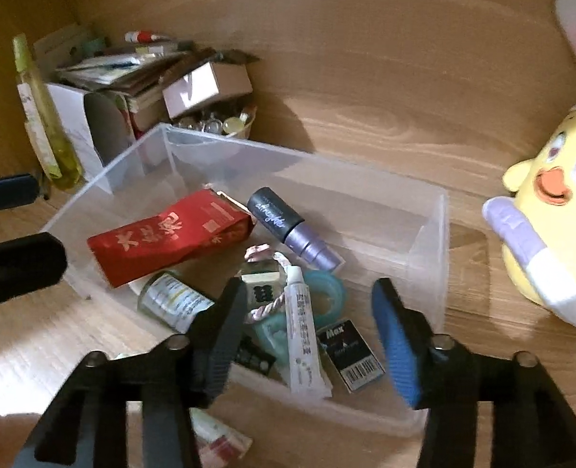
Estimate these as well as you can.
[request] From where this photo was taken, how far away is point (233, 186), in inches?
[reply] 10.7
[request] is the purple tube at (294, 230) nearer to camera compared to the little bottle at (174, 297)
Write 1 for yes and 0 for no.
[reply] 0
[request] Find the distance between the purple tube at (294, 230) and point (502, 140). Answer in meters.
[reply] 0.234
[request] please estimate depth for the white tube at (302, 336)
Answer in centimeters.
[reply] 16.8
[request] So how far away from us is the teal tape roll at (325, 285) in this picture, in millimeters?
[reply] 202
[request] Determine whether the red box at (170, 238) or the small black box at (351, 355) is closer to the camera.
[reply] small black box
